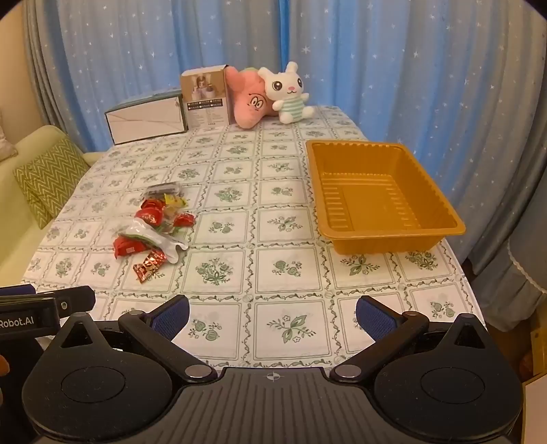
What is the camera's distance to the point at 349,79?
800mm

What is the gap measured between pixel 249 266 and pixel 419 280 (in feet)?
0.786

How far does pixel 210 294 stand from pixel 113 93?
1281 millimetres

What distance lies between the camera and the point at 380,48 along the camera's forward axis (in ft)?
2.218

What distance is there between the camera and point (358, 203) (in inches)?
17.08

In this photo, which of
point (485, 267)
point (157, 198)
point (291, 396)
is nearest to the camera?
point (291, 396)

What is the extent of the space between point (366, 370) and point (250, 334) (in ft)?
0.788

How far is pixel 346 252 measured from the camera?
34.7 cm

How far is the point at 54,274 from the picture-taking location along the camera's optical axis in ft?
1.122

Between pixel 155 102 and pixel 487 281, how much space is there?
5.250ft

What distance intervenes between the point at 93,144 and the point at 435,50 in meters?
1.796

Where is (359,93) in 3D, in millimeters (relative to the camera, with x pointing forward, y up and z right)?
(830, 548, 334)

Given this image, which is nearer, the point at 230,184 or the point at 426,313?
the point at 426,313

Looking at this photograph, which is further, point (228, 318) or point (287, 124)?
point (287, 124)

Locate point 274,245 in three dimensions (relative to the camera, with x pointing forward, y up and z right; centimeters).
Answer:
(37.5, -1.2, 0.2)

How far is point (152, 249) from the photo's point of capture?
360mm

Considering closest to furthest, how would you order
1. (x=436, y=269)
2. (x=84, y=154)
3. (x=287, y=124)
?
(x=436, y=269), (x=287, y=124), (x=84, y=154)

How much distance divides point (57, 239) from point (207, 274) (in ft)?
1.234

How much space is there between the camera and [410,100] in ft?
2.505

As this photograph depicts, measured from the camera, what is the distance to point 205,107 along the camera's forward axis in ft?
2.241

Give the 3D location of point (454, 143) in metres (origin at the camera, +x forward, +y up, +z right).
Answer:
(0.851, 0.402, 0.788)

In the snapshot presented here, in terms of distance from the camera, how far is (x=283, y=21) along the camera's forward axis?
64.5 centimetres
